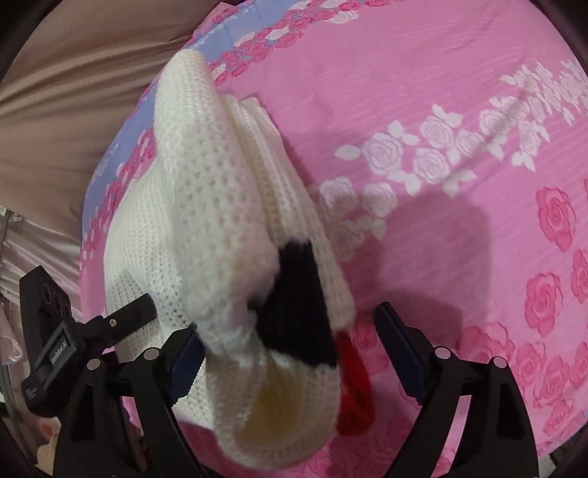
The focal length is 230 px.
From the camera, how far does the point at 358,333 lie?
12.1 cm

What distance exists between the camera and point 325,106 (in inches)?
6.07

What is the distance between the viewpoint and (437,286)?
103 mm

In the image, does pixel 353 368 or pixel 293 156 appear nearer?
pixel 353 368

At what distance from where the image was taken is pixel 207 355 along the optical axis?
0.313ft

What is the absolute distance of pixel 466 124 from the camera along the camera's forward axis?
104mm

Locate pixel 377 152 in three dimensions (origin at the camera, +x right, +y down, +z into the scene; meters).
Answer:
(0.051, -0.059, 0.130)

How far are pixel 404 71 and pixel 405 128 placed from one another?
63mm

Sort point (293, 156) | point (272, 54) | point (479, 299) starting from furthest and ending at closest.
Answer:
point (272, 54), point (293, 156), point (479, 299)

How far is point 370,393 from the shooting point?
0.371 ft

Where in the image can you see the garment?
(206,206)

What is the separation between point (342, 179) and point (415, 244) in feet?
0.194

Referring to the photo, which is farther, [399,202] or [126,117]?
[126,117]

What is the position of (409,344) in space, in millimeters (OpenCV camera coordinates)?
(44, 39, 76)

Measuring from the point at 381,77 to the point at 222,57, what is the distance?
0.905 ft

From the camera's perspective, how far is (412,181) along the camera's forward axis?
0.384ft

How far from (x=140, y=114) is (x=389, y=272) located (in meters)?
0.606

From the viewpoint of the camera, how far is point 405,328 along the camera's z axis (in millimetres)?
85
